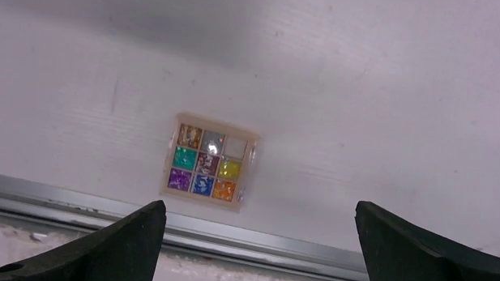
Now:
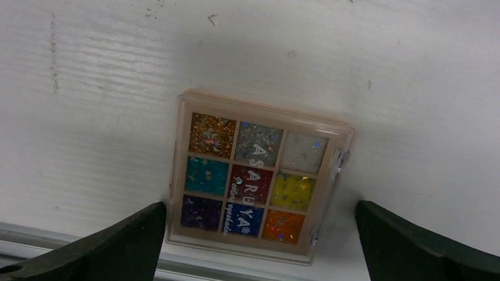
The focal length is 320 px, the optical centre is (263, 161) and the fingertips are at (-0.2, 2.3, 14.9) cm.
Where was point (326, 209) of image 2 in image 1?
[247, 179]
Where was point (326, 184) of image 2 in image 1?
[246, 165]
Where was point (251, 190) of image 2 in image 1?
[207, 167]
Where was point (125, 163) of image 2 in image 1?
[141, 148]
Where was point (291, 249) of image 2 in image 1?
[228, 203]
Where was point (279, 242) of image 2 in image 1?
[222, 199]
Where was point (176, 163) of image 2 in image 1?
[169, 151]
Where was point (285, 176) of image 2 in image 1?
[226, 160]
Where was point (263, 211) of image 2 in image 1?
[213, 180]
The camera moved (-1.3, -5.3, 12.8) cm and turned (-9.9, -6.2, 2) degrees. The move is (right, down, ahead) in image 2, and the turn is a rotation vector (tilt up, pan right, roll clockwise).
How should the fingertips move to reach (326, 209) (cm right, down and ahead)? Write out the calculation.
In image 1: (247, 179)
Lens distortion: small
Without the rotation = (247, 179) rotated by (9.9, 6.2, -2) degrees = (281, 123)
Parallax in y = 123 - 209 = -86 px
Pixels from centre = 123 - 161 = -38 px
Depth = (focal length · move down - pixels from centre · move ahead) / parallax = (320 · (-5.3) - (-38) · 12.8) / (-86) = (-1696 - (-486.4)) / (-86) = -1209.6 / (-86) = 14.1 cm
Right of the camera = (x - centre x) · depth / focal length = (326 - 263) · 14.1 / 320 = 2.8 cm
Down from the camera = (y - centre y) · depth / focal length = (209 - 161) · 14.1 / 320 = 2.1 cm
From the fingertips = (right, down, depth) - fingertips = (2.8, 2.1, 14.1) - (-0.2, 2.3, 14.9) = (3.0, -0.2, -0.8) cm
Is that point where the fingertips would close? maybe
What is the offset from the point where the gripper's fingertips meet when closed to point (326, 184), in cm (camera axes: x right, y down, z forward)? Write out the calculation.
In image 1: (246, 165)
Lens distortion: small
Without the rotation = (246, 165) rotated by (9.9, 6.2, -2) degrees = (280, 109)
Parallax in y = 109 - 184 = -75 px
Pixels from centre = 109 - 161 = -52 px
Depth = (focal length · move down - pixels from centre · move ahead) / parallax = (320 · (-5.3) - (-52) · 12.8) / (-75) = (-1696 - (-665.6)) / (-75) = -1030.4 / (-75) = 13.7 cm
Right of the camera = (x - centre x) · depth / focal length = (326 - 263) · 13.7 / 320 = 2.7 cm
Down from the camera = (y - centre y) · depth / focal length = (184 - 161) · 13.7 / 320 = 1.0 cm
From the fingertips = (right, down, depth) - fingertips = (2.7, 1.0, 13.7) - (-0.2, 2.3, 14.9) = (2.9, -1.3, -1.2) cm
Is that point where the fingertips would close? maybe
